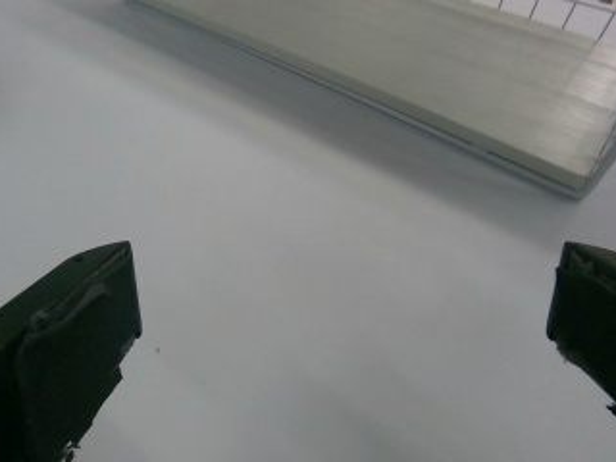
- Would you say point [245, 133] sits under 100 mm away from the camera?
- No.
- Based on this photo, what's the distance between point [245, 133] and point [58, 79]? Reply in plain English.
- They're about 153 mm apart.
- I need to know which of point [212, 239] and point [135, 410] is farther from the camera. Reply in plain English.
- Point [212, 239] is further.
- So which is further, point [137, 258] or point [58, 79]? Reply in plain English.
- Point [58, 79], it's more distant.
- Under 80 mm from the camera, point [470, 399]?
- No.
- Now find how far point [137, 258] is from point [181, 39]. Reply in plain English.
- Close to 207 mm.
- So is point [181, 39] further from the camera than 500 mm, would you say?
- No.
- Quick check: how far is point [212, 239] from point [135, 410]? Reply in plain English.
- About 84 mm apart.
